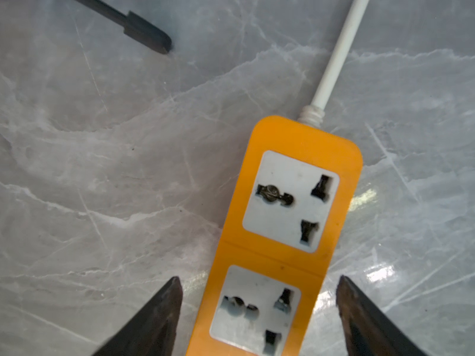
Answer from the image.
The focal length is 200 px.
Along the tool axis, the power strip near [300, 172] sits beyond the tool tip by 0.014m.
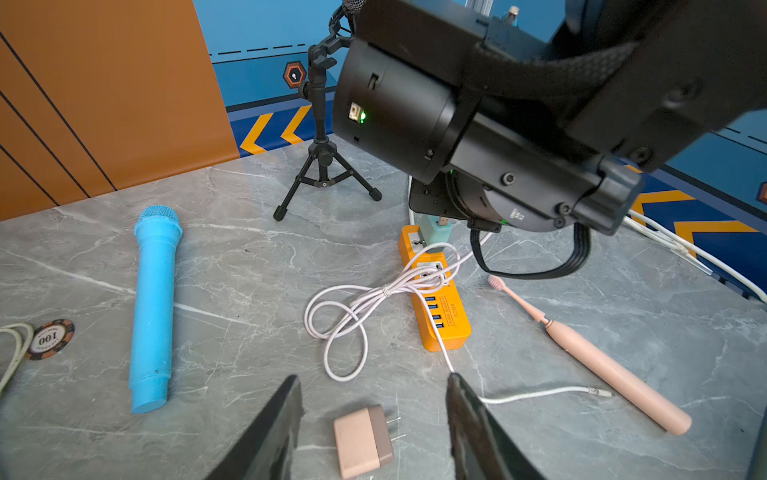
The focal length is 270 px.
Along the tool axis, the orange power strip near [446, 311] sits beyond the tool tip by 0.177m.
